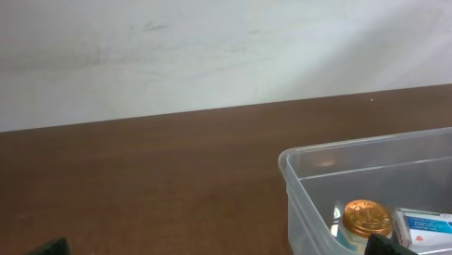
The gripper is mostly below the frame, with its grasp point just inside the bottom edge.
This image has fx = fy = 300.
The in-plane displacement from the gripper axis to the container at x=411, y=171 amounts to 19.9 cm right and 8.8 cm down.
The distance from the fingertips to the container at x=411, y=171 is 29.3 cm.
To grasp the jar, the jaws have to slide right.
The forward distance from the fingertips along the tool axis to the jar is 13.6 cm.
